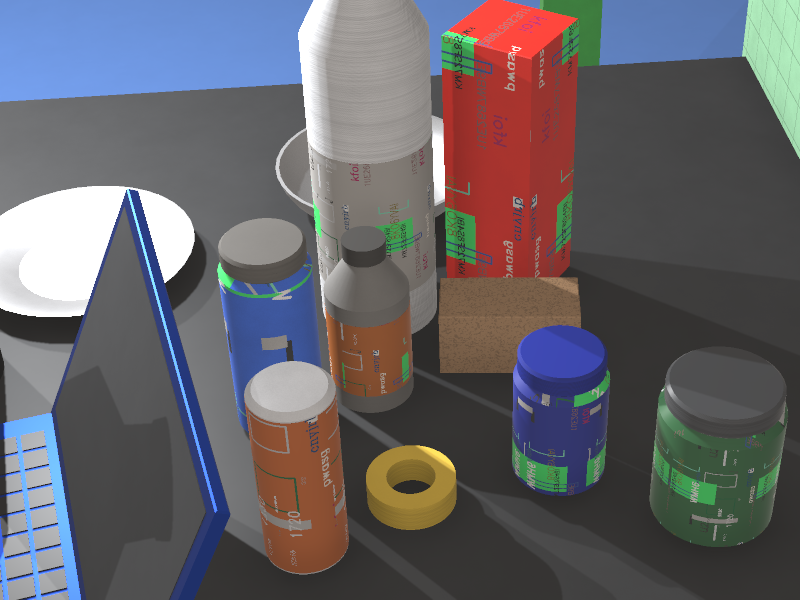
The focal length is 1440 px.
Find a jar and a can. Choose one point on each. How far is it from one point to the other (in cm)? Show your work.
Jar: pixel (560, 410), depth ≈ 88.4 cm
Can: pixel (298, 466), depth ≈ 83.1 cm
Difference in the image plane ≈ 16.0 cm
Depth difference = 88.4 − 83.1 = 5.3 cm
Distance = √(difference in the image plane² + depth difference²) = √(16.0² + 5.3²) = 16.9 cm
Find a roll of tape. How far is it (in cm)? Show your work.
Position in the image: (411, 505)
Edges: (366, 487), (455, 487)
Size in pixels = 455 − 366 = 89 px
Actual size ≈ 5.7 cm
Depth = focal length × actual size ÷ size in pixels = 1440 × 5.7 ÷ 89 = 92.2 cm
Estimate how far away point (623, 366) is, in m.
1.038
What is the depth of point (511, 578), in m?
0.882
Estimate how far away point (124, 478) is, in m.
0.825
